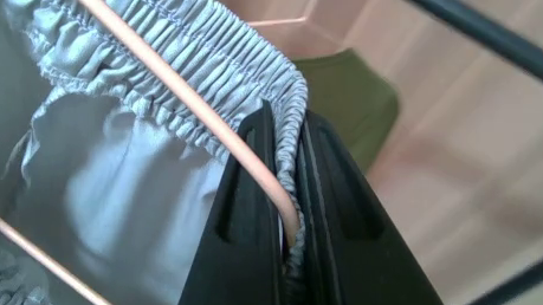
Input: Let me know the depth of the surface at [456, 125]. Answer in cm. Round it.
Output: approx. 71cm
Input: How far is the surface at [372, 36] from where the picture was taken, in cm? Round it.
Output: approx. 67cm
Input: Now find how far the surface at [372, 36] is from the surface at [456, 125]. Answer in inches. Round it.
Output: approx. 9in
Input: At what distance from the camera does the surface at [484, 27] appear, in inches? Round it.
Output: approx. 12in
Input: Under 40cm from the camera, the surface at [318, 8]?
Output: no
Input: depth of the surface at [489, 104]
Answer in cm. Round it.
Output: approx. 66cm
